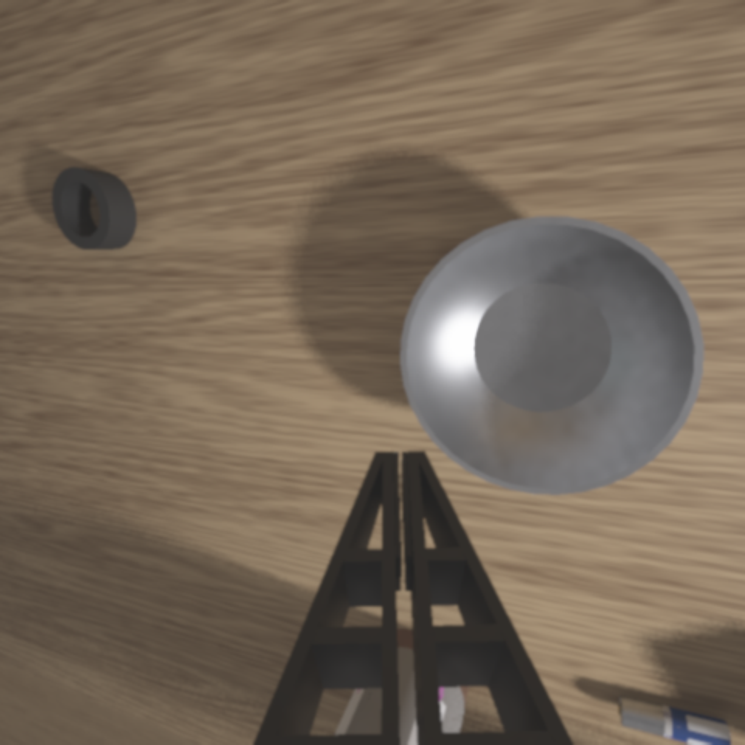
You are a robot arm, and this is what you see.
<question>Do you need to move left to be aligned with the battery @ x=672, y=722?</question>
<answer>nope</answer>
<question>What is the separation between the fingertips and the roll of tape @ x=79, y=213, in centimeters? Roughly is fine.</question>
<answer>30 cm</answer>
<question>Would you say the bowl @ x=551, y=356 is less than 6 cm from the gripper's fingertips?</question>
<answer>nope</answer>
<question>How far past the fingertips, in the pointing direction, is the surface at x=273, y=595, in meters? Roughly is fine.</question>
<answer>0.09 m</answer>
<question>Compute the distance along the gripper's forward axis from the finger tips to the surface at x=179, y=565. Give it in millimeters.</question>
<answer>124 mm</answer>
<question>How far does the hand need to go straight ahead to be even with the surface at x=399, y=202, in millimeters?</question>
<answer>164 mm</answer>
